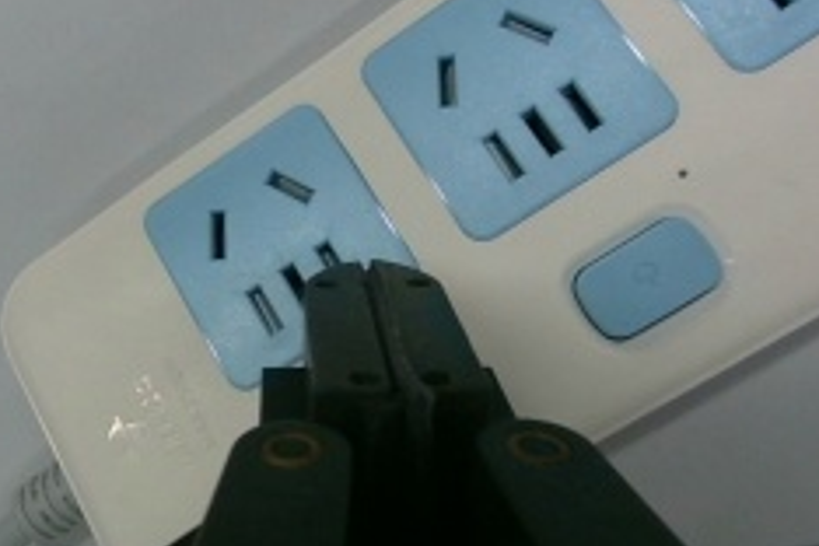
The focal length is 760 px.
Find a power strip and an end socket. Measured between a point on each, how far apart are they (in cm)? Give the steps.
Power strip: at (768, 204), depth ~ 10.0 cm
End socket: at (253, 225), depth ~ 11.9 cm
Gap in the image plane ~ 7.0 cm
Depth gap = 11.9 - 10.0 = 1.9 cm
Total distance = sqrt(gap in the image plane**2 + depth gap**2) = sqrt(7.0**2 + 1.9**2) = 7.3 cm
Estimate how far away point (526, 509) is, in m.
0.062
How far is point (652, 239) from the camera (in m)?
0.102
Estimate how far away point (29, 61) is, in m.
0.169
